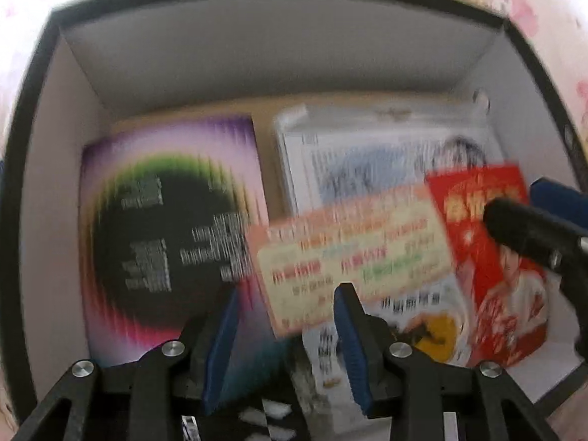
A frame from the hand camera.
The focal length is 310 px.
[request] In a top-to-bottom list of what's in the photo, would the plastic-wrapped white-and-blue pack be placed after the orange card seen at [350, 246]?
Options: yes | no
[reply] no
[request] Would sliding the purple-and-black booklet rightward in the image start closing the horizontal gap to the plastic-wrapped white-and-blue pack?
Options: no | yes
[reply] yes
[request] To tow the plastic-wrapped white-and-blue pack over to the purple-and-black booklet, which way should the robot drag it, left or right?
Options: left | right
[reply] left
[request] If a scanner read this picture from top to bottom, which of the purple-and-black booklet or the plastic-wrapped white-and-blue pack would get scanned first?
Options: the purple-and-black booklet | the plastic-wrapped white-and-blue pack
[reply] the plastic-wrapped white-and-blue pack
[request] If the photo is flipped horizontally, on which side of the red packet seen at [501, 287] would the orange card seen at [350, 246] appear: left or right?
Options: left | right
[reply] right
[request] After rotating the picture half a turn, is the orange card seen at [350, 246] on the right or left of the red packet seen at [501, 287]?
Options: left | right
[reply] right
